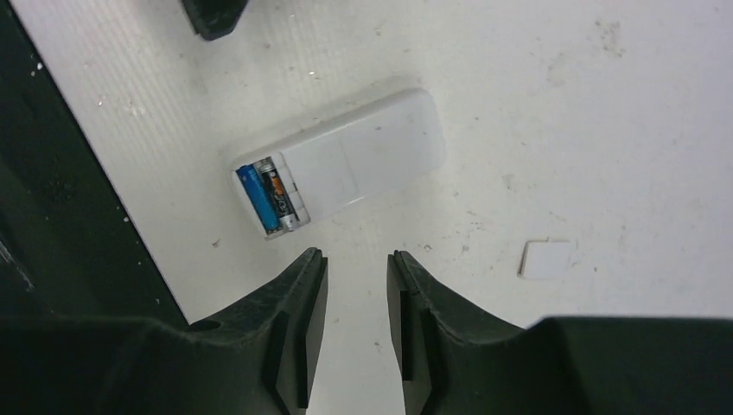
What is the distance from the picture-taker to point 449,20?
0.236 m

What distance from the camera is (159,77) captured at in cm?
20.0

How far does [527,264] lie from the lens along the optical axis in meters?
0.323

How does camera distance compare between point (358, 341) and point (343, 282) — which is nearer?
point (343, 282)

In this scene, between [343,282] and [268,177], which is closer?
[268,177]

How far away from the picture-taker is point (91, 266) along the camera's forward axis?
221 mm

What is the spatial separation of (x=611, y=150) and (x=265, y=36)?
28.4cm

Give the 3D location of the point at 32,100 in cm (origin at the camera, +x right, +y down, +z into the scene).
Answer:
(-16.8, -5.4, 18.8)

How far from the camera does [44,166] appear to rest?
198 millimetres

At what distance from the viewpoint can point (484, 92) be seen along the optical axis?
0.259m

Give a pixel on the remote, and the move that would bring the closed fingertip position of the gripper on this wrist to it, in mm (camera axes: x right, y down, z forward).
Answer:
(362, 160), offset (2, -47, 81)

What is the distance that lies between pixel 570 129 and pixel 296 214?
0.222 m

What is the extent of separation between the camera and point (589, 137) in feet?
0.980

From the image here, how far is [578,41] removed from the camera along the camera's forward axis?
0.876 ft

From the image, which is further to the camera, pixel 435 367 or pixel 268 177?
pixel 268 177

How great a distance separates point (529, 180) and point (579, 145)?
51 millimetres

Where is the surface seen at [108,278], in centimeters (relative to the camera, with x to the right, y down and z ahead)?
(-15.5, 4.4, 22.6)

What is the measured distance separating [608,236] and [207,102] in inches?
13.80

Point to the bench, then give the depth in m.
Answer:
[536, 112], 0.277 m
